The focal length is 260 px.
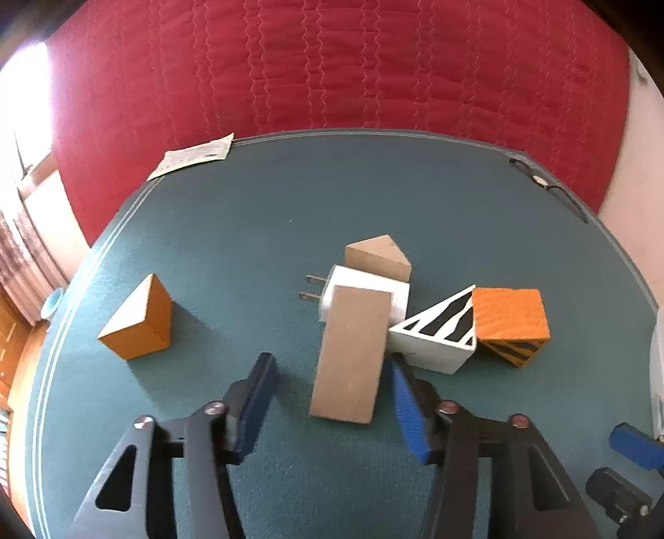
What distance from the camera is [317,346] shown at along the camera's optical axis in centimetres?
13.5

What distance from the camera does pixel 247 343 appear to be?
0.136 meters

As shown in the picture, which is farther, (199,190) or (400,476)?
(199,190)

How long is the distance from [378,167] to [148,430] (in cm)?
31.6

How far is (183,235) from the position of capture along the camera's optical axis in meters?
0.205

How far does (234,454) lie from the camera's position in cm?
6.0

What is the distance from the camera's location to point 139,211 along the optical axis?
0.248 m

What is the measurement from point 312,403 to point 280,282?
87 millimetres

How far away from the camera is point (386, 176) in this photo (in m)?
0.264

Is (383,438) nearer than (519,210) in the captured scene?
Yes

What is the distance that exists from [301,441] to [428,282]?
12.4 cm

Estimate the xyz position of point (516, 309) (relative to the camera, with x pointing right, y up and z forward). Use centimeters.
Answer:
(9.1, -1.0, 10.2)

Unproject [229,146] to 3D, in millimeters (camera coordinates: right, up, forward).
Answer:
(-170, 237, 349)

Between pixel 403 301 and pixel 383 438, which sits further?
pixel 403 301

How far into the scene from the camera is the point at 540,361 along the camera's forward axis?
11.9 cm

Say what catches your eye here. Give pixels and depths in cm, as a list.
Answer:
- white charger plug (364,278): 13.5 cm
- orange striped cube (511,324): 9.9 cm
- tan wedge (377,257): 13.7 cm
- orange prism (141,324): 11.2 cm
- tan rectangular block (352,353): 10.5 cm
- white black-striped wedge (440,331): 10.6 cm

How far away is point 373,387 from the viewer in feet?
0.328
